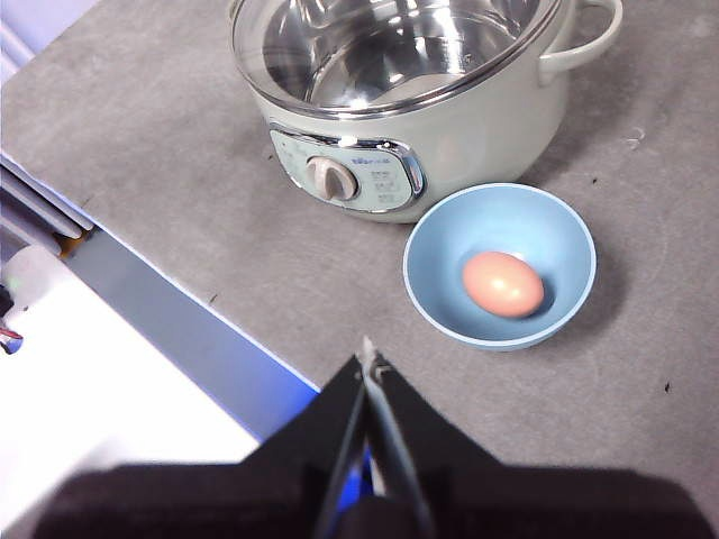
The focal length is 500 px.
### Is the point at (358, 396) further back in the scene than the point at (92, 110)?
No

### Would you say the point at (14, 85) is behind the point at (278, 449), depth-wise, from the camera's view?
Yes

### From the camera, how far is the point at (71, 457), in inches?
15.9

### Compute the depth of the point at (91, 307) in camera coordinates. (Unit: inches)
18.7

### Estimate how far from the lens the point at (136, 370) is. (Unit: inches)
16.9

